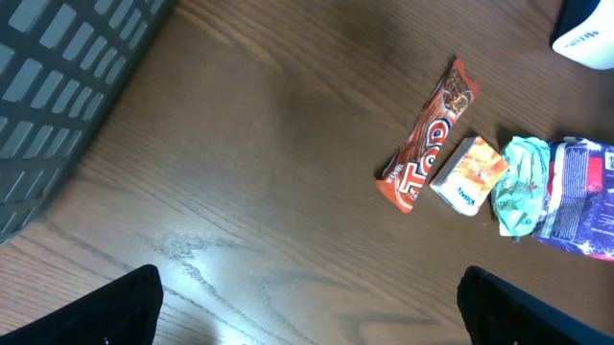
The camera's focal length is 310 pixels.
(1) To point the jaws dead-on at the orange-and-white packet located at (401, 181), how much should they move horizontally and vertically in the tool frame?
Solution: Move the gripper 3.8 inches right and 3.2 inches down.
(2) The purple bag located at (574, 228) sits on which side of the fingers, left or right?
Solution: It's right for the purple bag located at (574, 228).
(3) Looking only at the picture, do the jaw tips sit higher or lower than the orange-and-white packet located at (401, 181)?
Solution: The jaw tips are lower in the picture.
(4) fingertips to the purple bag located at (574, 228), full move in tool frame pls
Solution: Measured from the fingertips in the gripper frame, the purple bag located at (574, 228) lies 10.8 inches right, 4.7 inches down and 7.6 inches forward.
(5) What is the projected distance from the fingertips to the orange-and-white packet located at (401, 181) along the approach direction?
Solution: About 8.8 inches along the axis.
